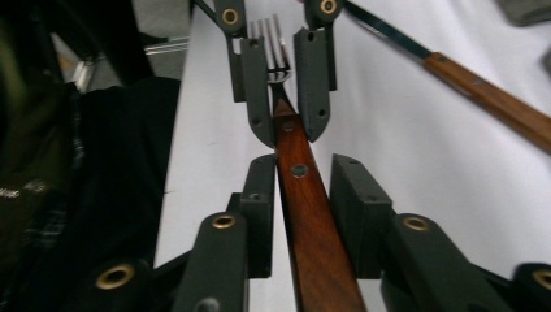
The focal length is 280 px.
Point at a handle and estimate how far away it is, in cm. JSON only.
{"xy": [510, 109], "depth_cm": 17.2}
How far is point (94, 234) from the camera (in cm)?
25.7
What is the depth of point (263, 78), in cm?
10.3
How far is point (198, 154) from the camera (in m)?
0.20
